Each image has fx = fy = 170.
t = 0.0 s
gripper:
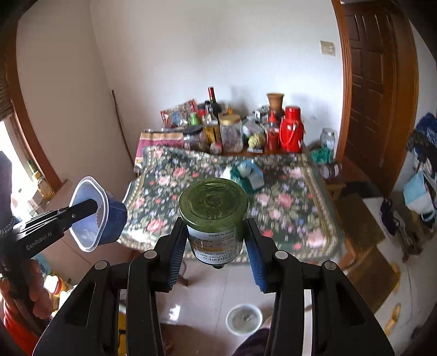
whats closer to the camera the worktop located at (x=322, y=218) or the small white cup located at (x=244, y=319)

The worktop.

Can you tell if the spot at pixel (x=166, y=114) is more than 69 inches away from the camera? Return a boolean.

False

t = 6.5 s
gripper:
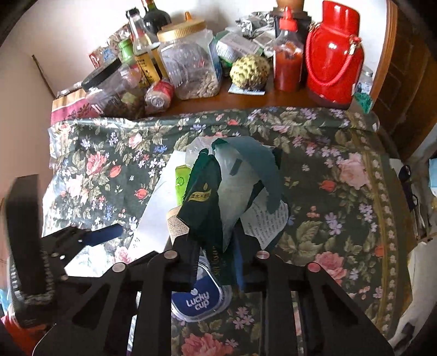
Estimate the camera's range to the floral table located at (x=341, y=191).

About 6.7 inches.

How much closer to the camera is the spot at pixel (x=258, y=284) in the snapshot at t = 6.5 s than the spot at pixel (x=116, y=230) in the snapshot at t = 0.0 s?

3.5 inches.

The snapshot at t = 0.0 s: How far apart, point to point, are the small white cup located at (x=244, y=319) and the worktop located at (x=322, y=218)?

About 30.7 inches.

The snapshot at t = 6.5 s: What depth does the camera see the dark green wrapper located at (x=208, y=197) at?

About 3.9 inches.

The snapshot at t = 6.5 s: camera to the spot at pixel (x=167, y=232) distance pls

About 7.0 inches.

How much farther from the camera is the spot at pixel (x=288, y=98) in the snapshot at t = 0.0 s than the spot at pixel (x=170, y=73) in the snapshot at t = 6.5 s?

21.7 inches.

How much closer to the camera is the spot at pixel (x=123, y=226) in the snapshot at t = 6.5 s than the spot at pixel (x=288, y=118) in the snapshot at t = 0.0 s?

14.5 inches.

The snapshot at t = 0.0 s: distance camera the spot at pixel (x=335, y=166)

About 31.4 inches.

